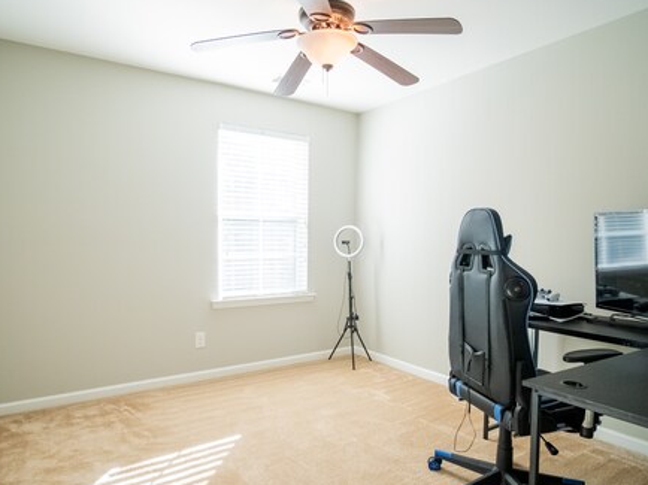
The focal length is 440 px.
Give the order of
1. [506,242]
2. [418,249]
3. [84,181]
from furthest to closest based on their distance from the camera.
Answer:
[418,249] → [84,181] → [506,242]

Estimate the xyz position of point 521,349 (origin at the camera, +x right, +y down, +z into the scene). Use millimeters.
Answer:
(825, 452, 1810)

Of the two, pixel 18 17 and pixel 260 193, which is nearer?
pixel 18 17

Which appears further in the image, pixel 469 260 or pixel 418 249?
pixel 418 249

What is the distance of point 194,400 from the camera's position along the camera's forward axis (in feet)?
10.9

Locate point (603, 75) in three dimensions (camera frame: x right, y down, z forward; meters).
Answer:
(1.74, -1.03, 2.80)

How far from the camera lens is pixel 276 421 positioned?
2949mm

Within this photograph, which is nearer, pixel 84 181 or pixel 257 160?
pixel 84 181

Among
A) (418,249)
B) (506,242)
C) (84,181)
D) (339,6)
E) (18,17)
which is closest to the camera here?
(506,242)

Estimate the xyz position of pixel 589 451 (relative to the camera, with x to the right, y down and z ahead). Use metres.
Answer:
(1.60, 1.27, 2.59)

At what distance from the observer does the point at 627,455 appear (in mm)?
2544

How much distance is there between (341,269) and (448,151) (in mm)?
1662

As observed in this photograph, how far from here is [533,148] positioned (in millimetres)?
3163

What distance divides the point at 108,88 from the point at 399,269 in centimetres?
293

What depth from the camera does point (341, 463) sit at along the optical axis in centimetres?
240

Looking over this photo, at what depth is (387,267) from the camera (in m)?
4.39

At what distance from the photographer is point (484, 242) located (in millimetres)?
1918

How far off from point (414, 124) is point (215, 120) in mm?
1803

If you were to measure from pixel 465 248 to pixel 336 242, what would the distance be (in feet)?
8.79

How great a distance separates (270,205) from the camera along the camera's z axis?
4.22 m

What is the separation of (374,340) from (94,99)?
333cm

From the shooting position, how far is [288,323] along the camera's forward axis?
4.33 metres

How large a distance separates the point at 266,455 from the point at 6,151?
8.88 ft
